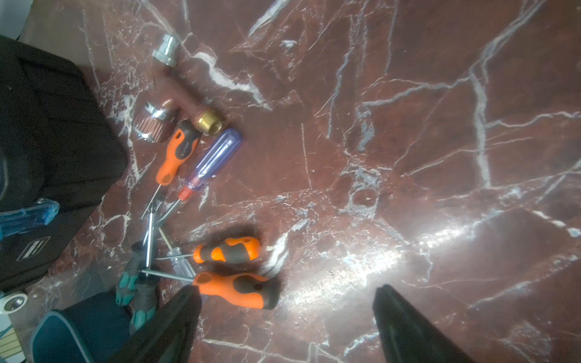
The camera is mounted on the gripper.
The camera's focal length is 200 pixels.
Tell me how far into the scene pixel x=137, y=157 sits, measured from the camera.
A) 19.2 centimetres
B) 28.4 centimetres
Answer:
B) 28.4 centimetres
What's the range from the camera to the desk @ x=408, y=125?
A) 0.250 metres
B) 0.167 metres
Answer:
B) 0.167 metres
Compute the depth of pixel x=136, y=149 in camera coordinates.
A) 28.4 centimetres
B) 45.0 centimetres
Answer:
A) 28.4 centimetres
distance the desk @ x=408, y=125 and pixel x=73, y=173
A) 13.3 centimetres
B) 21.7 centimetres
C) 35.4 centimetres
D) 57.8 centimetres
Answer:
C) 35.4 centimetres
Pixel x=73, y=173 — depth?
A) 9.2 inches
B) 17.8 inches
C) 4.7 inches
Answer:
A) 9.2 inches
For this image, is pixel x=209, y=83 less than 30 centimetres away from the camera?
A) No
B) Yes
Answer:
B) Yes
